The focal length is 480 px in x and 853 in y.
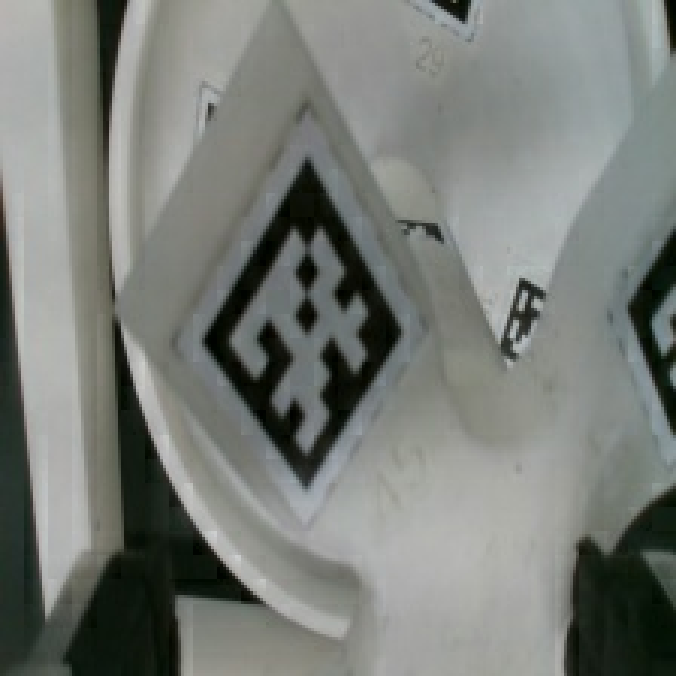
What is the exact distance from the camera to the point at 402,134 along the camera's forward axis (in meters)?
0.18

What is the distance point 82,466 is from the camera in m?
0.18

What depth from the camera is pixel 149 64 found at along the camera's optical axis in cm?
16.5

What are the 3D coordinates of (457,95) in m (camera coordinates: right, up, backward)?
(0.042, 0.049, -0.176)

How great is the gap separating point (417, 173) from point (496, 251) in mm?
37

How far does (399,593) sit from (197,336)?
0.04 meters

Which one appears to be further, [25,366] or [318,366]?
[25,366]

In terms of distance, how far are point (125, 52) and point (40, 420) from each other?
80 millimetres

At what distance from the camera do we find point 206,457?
201 millimetres

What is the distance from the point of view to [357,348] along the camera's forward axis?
0.07m

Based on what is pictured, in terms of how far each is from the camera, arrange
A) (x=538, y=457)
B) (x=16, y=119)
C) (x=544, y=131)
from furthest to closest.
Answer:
(x=544, y=131)
(x=16, y=119)
(x=538, y=457)

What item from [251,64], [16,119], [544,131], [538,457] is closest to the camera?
[251,64]

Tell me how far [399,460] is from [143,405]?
5.70 inches

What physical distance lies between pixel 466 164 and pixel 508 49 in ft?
0.09

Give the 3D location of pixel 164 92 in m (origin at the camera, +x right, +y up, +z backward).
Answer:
(-0.064, 0.048, -0.171)

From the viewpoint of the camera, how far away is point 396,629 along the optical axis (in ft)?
0.27

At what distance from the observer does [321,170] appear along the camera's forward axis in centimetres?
6.1

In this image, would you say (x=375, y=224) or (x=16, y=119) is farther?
(x=16, y=119)

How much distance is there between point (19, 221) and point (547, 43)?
7.22 inches

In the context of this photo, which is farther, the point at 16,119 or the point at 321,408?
the point at 16,119

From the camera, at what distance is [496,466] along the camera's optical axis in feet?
0.26

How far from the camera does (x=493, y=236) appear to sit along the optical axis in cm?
18.9

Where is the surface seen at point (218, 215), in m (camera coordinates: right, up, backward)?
(-0.016, 0.009, -0.063)
